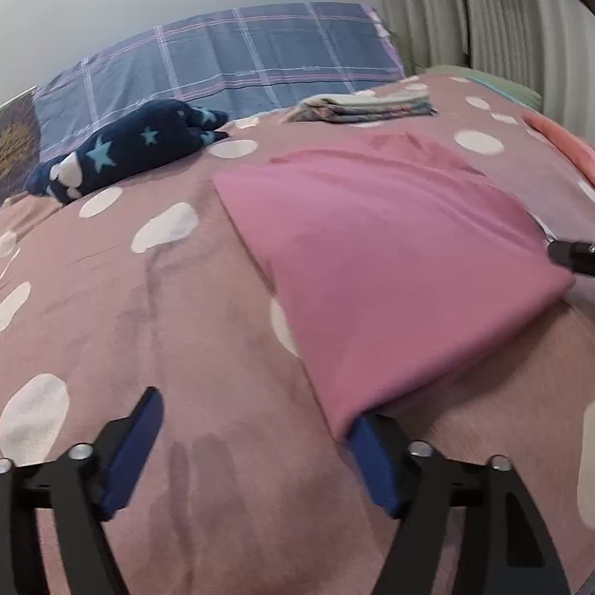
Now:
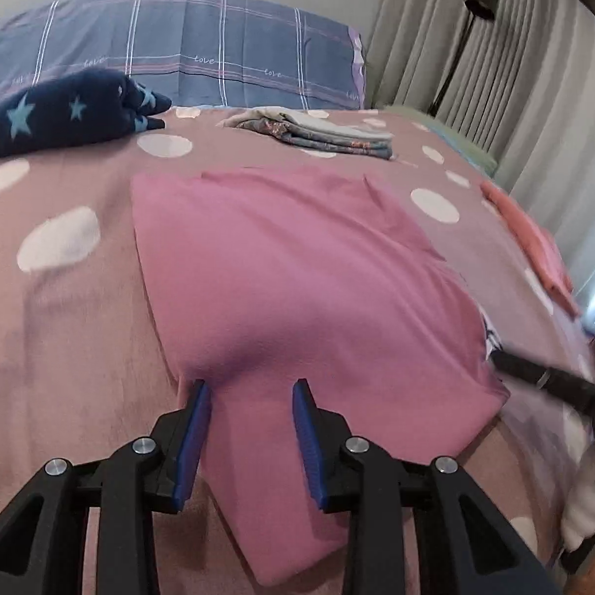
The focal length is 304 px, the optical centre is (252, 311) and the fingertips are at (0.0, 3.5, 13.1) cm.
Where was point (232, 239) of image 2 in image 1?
[302, 193]
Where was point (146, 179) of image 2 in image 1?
[226, 173]
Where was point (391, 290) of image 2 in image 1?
[435, 200]
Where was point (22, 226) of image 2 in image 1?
[130, 227]
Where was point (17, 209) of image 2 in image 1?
[122, 218]
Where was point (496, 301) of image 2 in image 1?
[551, 211]
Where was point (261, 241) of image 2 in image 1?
[324, 190]
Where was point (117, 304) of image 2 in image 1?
[221, 255]
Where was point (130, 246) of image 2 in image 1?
[224, 219]
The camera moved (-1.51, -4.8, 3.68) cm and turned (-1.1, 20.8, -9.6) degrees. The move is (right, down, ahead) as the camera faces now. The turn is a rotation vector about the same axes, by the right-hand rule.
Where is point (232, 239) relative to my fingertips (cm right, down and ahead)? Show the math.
Same point in image 1: (302, 193)
Lens distortion: too large to triangulate
Depth by eye ~ 17.0 cm
Right of the camera = (x - centre x) * depth / focal length = (232 - 252) * 17.0 / 304 = -1.1 cm
Down from the camera = (y - centre y) * depth / focal length = (239 - 311) * 17.0 / 304 = -4.0 cm
From the fingertips = (right, down, depth) - fingertips = (-1.1, -4.0, 17.0) - (0.0, 3.5, 13.1) = (-1.1, -7.5, 3.9) cm
Would the fingertips close on that exact spot? no
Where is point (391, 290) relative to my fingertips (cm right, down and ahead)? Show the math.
Same point in image 1: (435, 200)
Lens distortion: too large to triangulate
Depth by eye ~ 16.7 cm
Right of the camera ~ 8.3 cm
Down from the camera ~ -1.3 cm
From the fingertips = (right, down, depth) - fingertips = (8.3, -1.3, 16.7) - (0.0, 3.5, 13.1) = (8.3, -4.8, 3.6) cm
Would the fingertips close on that exact spot? no
